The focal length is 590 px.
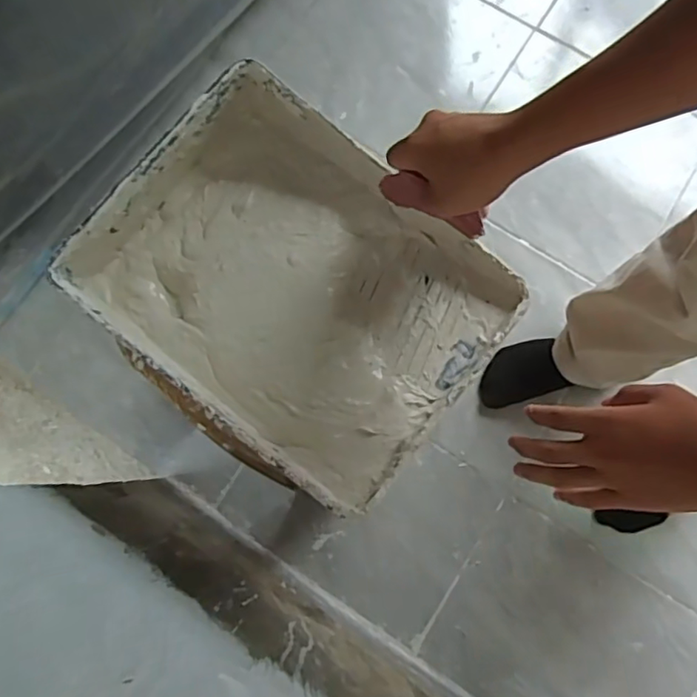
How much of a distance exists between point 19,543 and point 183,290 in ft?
0.84

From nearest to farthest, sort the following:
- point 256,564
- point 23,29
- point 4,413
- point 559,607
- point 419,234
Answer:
1. point 419,234
2. point 23,29
3. point 256,564
4. point 559,607
5. point 4,413

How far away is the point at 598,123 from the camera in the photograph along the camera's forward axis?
1.206ft

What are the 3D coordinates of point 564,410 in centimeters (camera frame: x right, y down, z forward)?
(16.4, 4.7, 44.8)

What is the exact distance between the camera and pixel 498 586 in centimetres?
93.8

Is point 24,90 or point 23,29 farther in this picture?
point 24,90

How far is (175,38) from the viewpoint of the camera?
0.95 metres

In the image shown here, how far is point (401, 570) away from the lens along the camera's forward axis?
95.2cm

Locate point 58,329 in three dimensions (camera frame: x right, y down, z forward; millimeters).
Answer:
(-495, -32, 1003)

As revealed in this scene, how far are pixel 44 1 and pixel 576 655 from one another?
3.677 ft

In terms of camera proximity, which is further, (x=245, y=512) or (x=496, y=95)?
(x=496, y=95)

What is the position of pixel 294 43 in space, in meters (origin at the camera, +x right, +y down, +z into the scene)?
(-0.101, -0.567, 1.094)

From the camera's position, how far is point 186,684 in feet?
1.36

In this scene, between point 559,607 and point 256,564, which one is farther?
point 559,607

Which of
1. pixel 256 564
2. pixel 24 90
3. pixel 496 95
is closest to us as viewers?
pixel 24 90

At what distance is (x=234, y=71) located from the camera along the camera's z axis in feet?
1.76

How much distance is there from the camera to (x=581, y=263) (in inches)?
41.36

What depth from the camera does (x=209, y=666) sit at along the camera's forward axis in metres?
0.47

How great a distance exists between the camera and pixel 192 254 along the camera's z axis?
1.898ft

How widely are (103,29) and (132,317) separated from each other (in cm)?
43.8

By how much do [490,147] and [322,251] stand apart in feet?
0.70

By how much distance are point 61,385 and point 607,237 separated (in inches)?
39.12

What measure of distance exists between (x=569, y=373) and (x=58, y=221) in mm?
868
